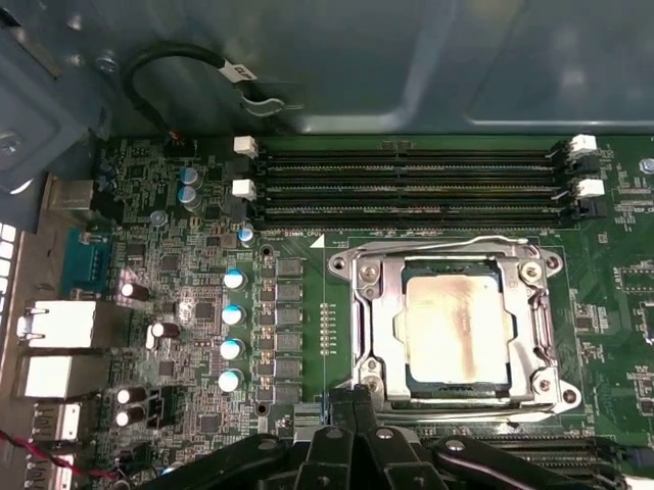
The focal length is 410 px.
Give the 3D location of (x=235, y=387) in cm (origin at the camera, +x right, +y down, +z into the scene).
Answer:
(-3.5, 5.4, 15.9)

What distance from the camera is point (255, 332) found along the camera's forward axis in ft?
0.562

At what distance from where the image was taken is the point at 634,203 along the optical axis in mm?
185

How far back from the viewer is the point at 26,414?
0.145 meters

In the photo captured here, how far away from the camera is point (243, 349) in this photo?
0.552ft

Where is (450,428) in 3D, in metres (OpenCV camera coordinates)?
(0.050, 0.072, 0.162)

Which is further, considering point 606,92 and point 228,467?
point 606,92

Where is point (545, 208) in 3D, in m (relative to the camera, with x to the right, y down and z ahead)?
(0.099, -0.018, 0.182)

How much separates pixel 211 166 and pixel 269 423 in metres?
0.116

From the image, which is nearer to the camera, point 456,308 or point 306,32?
point 306,32

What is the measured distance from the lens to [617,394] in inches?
6.53

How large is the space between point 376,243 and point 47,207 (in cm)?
13.4

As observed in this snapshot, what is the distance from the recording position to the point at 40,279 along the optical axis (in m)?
0.153

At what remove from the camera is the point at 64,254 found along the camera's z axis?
16.6cm

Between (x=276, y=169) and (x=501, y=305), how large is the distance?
0.373 ft

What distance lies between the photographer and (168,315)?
0.570ft

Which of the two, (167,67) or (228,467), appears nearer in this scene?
(228,467)

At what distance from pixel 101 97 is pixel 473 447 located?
6.56 inches

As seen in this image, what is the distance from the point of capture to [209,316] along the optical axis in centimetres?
17.3

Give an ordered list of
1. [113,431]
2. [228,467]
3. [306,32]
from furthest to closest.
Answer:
[113,431]
[306,32]
[228,467]

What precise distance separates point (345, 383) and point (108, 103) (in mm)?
143

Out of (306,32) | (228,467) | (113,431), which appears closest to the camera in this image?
(228,467)

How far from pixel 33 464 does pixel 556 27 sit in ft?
0.776
